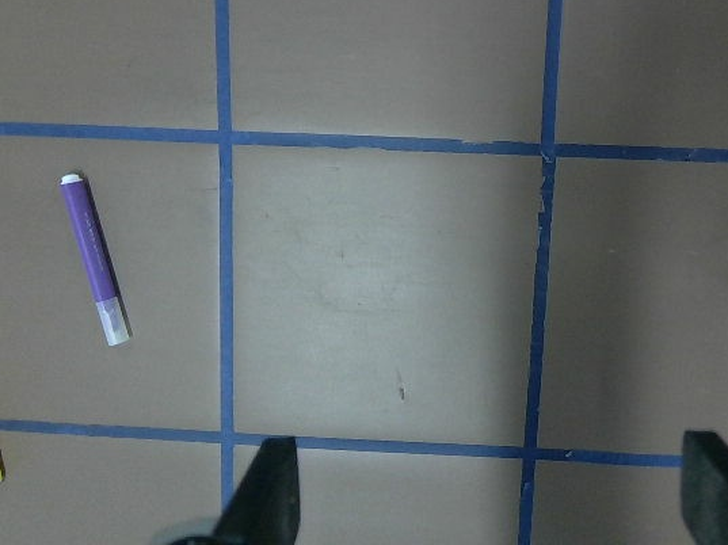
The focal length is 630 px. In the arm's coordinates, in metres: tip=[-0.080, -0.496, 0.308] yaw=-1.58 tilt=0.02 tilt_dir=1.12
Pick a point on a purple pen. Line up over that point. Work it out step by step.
Purple pen: pixel (79, 205)
Going straight down, the gripper lands at: (466, 254)
Gap right in the image: about -0.289 m
Gap up in the image: about 0.044 m
Image right, in the arm's axes = (cos(yaw), sin(yaw)) = (cos(-1.58), sin(-1.58)) = (-0.009, -1.000)
Image up, in the arm's axes = (-sin(yaw), cos(yaw)) = (1.000, -0.009)
Move = gap right * image right + gap up * image up = -0.289 * (-0.009, -1.000) + 0.044 * (1.000, -0.009) = (0.047, 0.289) m
Goal = tip + move = (-0.080, -0.496) + (0.047, 0.289) = (-0.033, -0.207) m
Distance to move = sqrt(0.047^2 + 0.289^2) = 0.293 m
Lined up before moving (within 0.02 m)? 0.293 >= 0.02, so no
